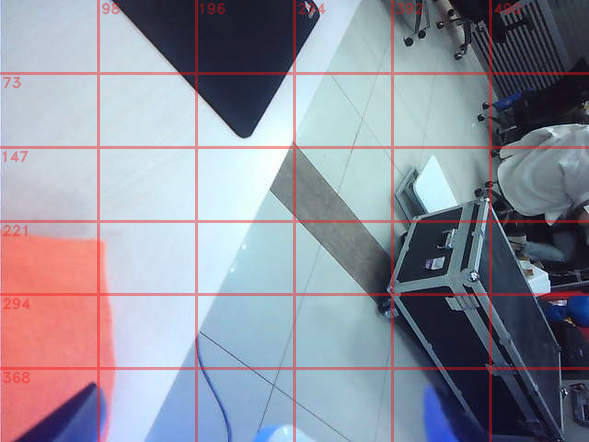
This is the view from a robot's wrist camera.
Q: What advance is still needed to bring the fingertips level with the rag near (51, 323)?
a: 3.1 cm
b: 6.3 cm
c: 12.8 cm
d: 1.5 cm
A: c
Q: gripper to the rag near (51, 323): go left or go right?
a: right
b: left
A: b
